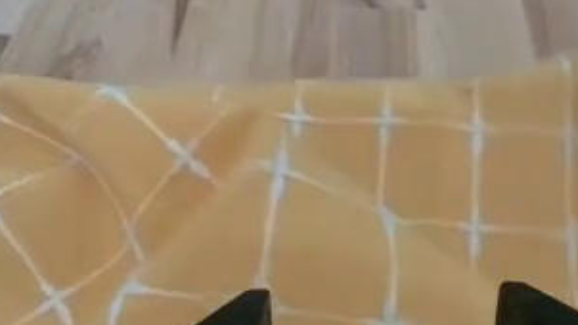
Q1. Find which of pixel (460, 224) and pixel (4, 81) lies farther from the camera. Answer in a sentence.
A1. In terms of distance to the camera, between pixel (460, 224) and pixel (4, 81) the larger belongs to pixel (4, 81).

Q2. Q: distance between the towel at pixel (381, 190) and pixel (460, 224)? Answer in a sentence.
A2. Measured point to point, the towel at pixel (381, 190) and pixel (460, 224) are 29 millimetres apart.

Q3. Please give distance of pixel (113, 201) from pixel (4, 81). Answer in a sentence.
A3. The 3D distance between pixel (113, 201) and pixel (4, 81) comes to 67 millimetres.

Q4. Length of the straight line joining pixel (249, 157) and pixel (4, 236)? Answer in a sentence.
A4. As the crow flies, pixel (249, 157) to pixel (4, 236) is 82 millimetres.

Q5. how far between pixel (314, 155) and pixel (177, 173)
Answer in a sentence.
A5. A string stretched from pixel (314, 155) to pixel (177, 173) would measure 48 millimetres.

